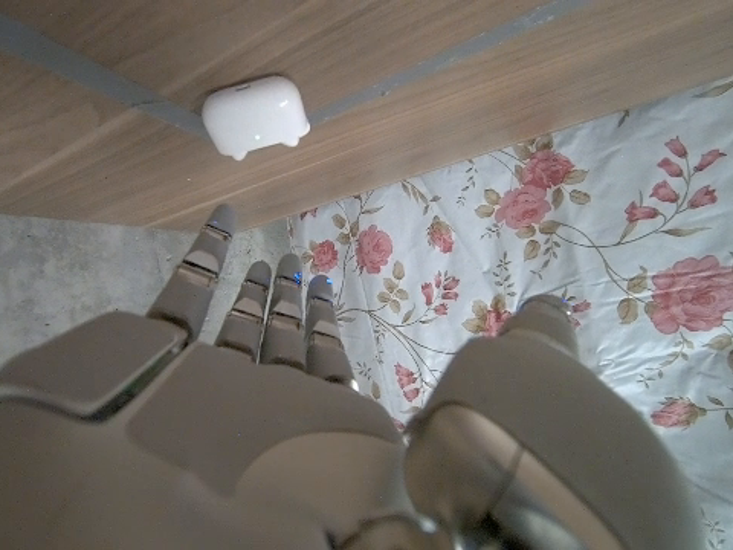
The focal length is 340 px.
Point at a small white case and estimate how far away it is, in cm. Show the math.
Pixel: (255, 119)
Edge pixels: (208, 131), (302, 105)
Span in the image = √((302 - 208)² + (131 - 105)²) = 98 px
True span ≈ 5.7 cm
Depth = focal length × true span / span in the image = 340 × 5.7 / 98 = 19.8 cm
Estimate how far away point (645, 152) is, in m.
0.383
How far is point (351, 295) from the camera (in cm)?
54.4
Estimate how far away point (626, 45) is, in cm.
23.9
